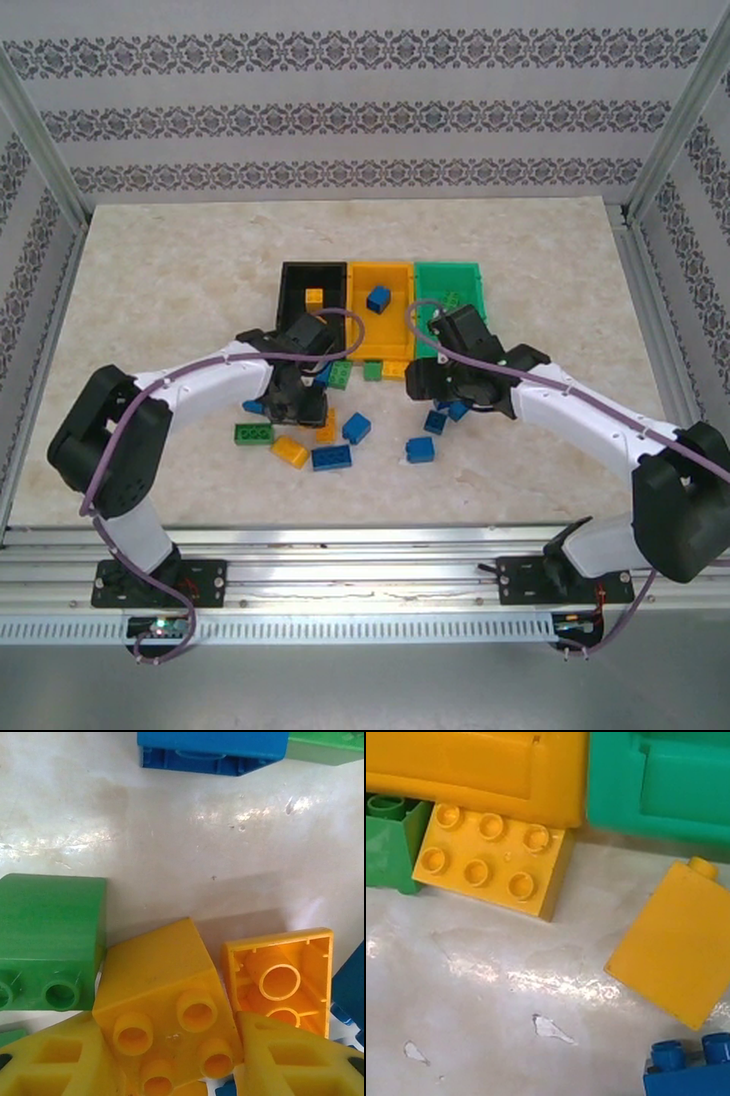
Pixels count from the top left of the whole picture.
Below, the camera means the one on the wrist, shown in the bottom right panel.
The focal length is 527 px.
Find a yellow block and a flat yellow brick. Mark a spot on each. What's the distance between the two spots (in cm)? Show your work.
Yellow block: pixel (690, 939), depth: about 14.8 cm
Flat yellow brick: pixel (490, 859), depth: about 17.5 cm
Offset across the image: about 6.5 cm
Depth offset = 17.5 - 14.8 = 2.7 cm
Straight-line distance = sqrt(offset across the image^2 + depth offset^2) = sqrt(6.5^2 + 2.7^2) = 7.0 cm
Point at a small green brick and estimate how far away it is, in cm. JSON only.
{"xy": [377, 835], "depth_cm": 17.7}
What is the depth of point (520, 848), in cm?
17.3
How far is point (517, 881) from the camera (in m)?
0.172
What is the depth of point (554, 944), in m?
0.188
